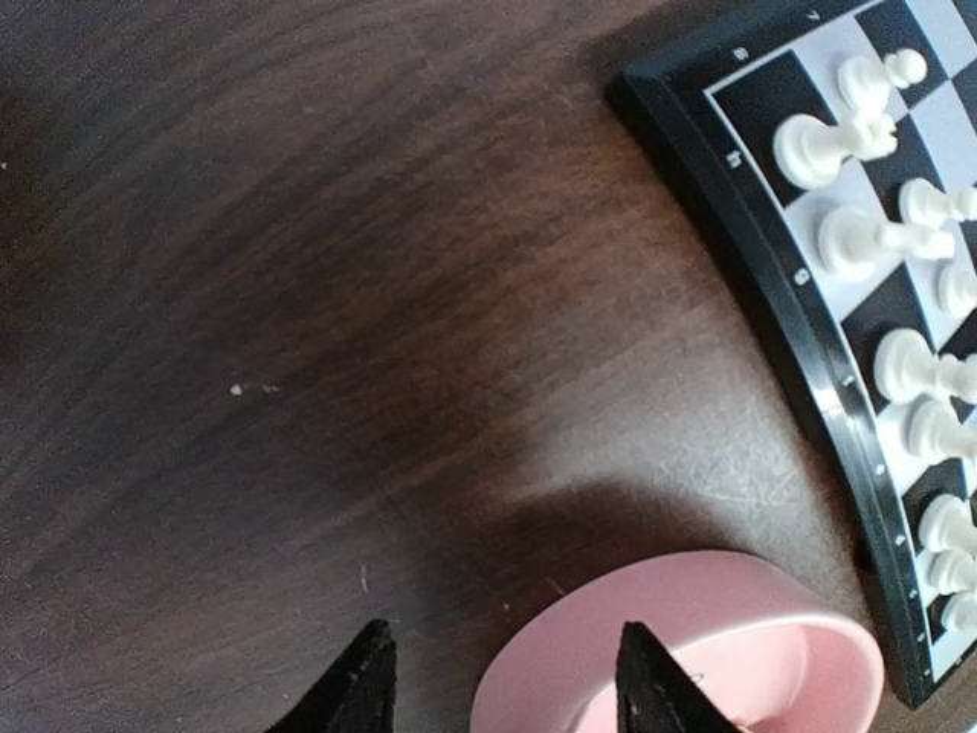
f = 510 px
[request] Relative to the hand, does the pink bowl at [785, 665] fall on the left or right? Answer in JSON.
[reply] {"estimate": "right"}
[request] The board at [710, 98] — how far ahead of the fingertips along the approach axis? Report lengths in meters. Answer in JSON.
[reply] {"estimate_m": 0.052}
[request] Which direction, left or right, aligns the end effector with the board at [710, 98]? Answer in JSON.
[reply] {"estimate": "right"}
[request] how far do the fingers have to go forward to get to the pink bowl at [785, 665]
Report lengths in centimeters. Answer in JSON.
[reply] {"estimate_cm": 2.2}
